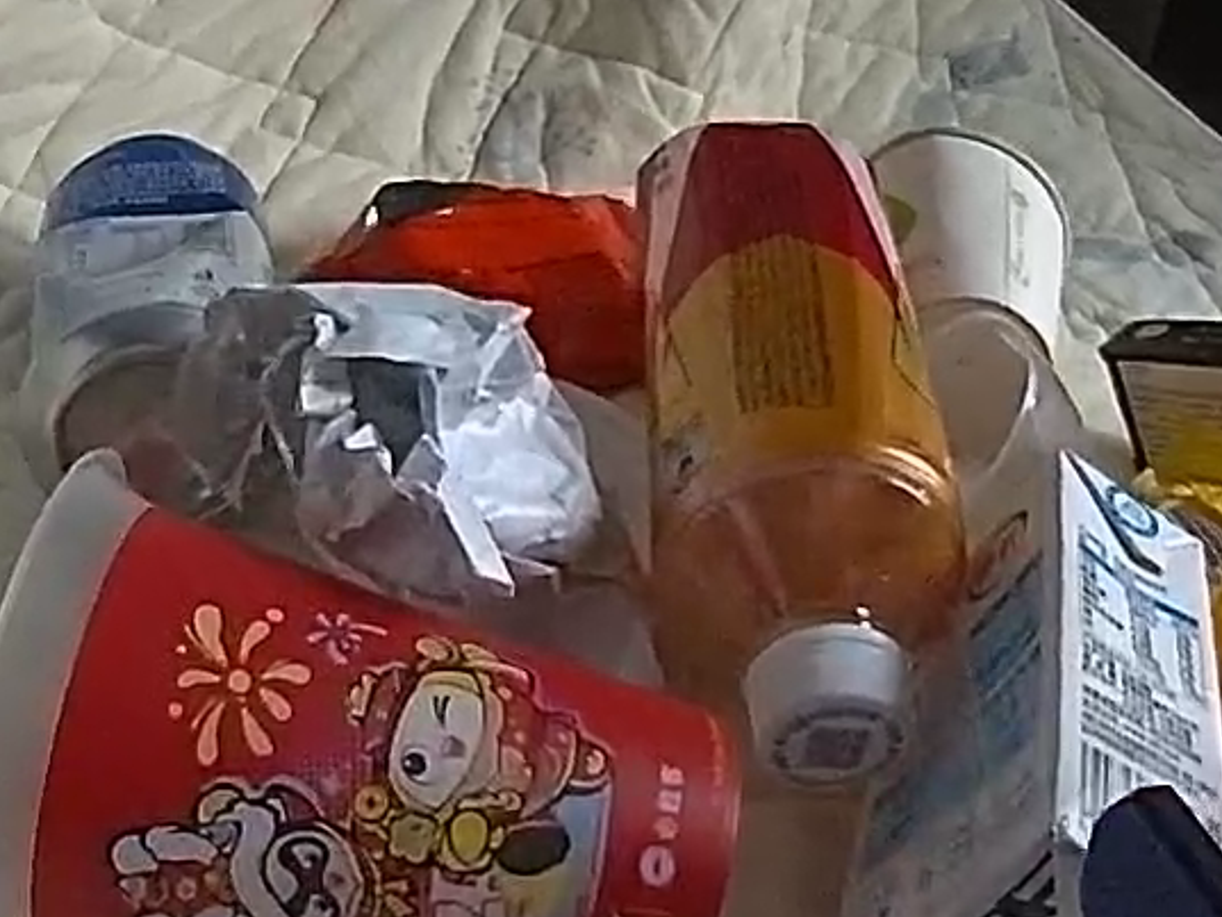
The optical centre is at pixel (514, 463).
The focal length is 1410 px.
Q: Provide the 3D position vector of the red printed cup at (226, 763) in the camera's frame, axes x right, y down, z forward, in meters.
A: (-0.044, 0.051, 0.194)
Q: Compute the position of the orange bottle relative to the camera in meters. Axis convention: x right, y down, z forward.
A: (0.052, 0.024, 0.262)
